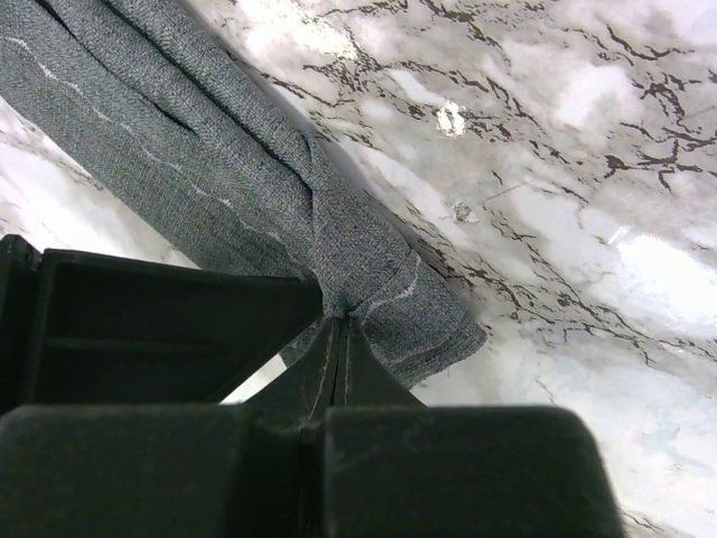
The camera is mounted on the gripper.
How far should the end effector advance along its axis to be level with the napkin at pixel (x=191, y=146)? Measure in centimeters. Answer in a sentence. Ignoring sideways offset, the napkin at pixel (x=191, y=146) is ahead of the fingertips along the tool axis by 5.5 cm.
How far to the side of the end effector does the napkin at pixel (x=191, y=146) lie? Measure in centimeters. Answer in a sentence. The left/right gap between the gripper fingers and the napkin at pixel (x=191, y=146) measures 5.5 cm left.
